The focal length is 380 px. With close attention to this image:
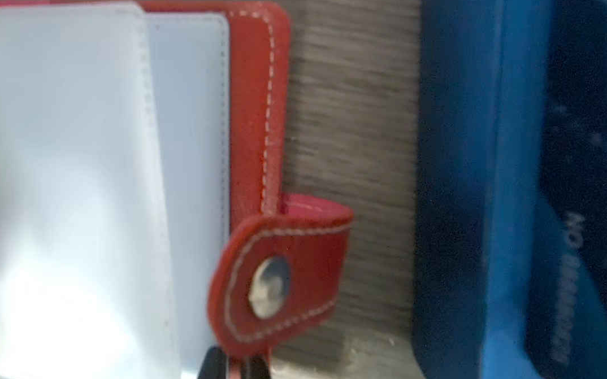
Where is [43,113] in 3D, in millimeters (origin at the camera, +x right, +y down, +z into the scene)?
(-60, -16, 78)

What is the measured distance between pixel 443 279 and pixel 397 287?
1.4 cm

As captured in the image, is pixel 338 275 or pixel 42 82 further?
pixel 338 275

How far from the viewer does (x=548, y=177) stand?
76mm

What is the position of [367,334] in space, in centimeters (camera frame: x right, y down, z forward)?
(1.5, 3.4, 10.5)

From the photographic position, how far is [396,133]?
0.299ft

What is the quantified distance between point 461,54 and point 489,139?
1.6 cm

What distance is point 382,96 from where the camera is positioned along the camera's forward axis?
0.292 feet

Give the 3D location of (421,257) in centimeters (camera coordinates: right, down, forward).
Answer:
(2.6, 1.4, 9.5)

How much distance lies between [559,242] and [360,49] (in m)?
0.050

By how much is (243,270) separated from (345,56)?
0.162ft

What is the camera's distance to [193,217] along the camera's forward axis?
0.088 m

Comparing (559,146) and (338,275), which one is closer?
(559,146)

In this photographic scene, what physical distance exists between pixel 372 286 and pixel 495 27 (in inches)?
2.37

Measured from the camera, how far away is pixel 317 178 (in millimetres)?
94

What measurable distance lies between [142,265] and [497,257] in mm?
75

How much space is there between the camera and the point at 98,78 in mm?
76

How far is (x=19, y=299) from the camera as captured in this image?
0.297ft

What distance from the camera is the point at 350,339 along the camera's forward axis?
0.105m

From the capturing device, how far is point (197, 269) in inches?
3.56
